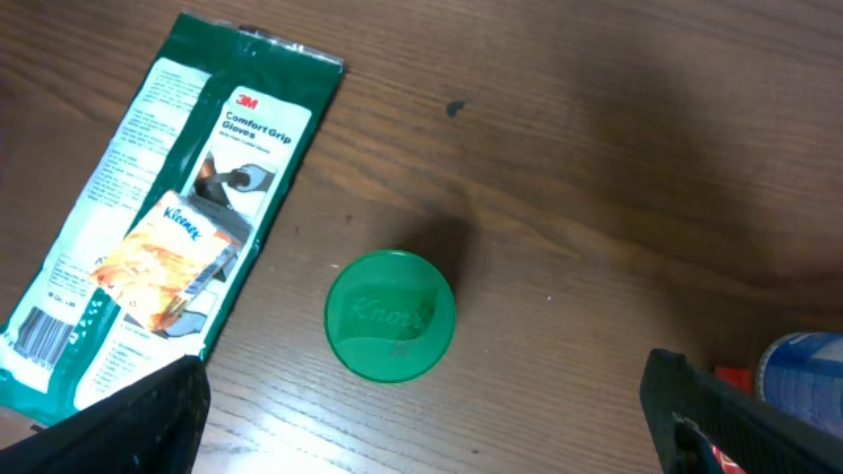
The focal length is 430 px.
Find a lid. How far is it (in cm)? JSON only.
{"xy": [390, 307], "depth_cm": 20.9}
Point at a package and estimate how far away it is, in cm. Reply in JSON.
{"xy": [229, 103], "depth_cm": 30.6}
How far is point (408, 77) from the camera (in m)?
0.319
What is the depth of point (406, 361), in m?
0.205
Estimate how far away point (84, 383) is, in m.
0.272
